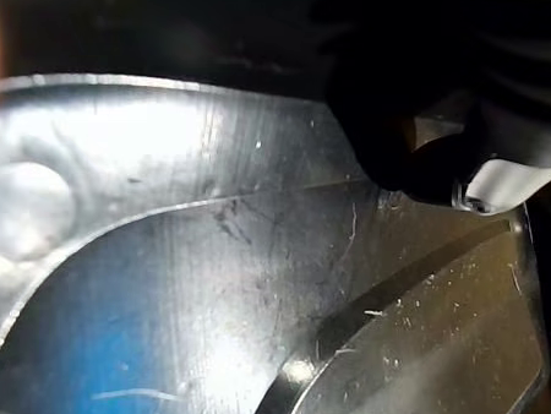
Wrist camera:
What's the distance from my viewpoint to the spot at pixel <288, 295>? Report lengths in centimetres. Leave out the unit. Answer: 8.3
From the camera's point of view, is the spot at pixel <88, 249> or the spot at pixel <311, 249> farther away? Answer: spot at pixel <311, 249>
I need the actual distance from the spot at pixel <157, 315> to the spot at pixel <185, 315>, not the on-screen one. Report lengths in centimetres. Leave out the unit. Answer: 0.5
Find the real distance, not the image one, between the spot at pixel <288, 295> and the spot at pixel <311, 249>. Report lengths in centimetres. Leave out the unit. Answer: 1.2
